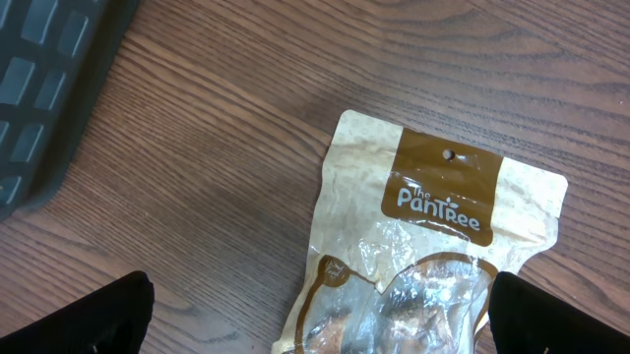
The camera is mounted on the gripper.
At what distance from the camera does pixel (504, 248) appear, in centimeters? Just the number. 19
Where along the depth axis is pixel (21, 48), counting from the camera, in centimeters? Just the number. 17
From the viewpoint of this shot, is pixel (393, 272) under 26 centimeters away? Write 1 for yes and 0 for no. 1
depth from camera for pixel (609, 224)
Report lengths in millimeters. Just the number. 210
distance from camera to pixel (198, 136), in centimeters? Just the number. 24
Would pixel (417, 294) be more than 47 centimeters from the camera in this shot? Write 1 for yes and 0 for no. 0
